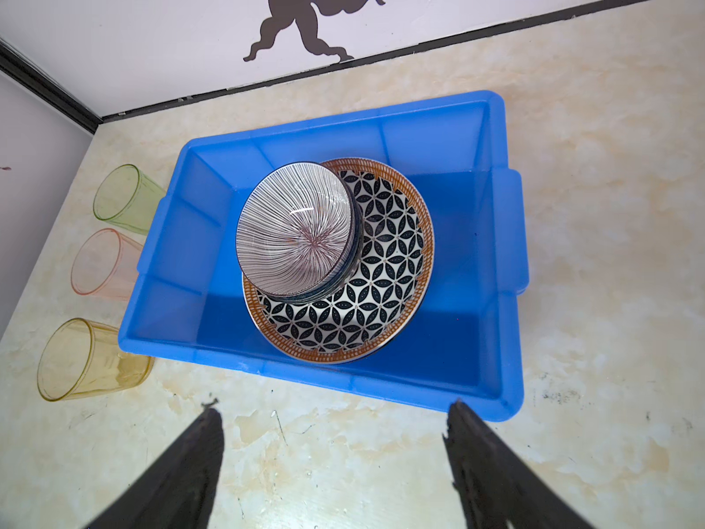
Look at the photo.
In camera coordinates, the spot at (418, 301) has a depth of 25.2 centimeters.
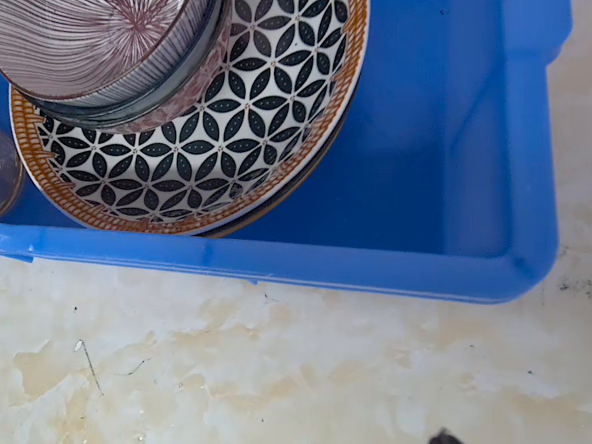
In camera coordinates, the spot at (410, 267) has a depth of 15.2 centimeters.
